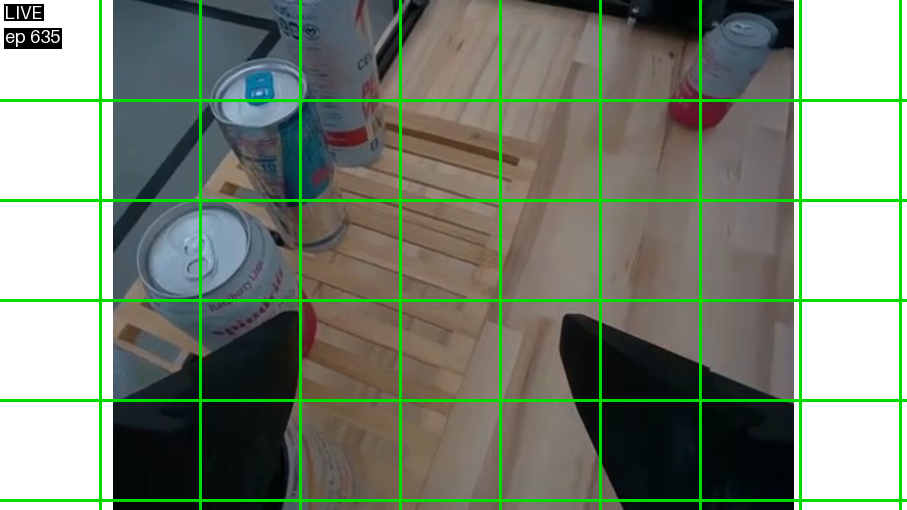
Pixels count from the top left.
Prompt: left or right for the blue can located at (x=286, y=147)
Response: Left.

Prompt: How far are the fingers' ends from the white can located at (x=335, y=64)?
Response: 22.3 cm.

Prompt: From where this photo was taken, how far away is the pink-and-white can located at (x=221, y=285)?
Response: 20.1 cm.

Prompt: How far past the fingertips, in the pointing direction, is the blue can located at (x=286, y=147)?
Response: 15.0 cm.

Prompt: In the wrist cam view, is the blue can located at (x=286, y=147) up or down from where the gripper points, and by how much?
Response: Up by 2.8 cm.

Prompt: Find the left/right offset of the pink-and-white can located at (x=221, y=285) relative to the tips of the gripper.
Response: Left by 8.9 cm.

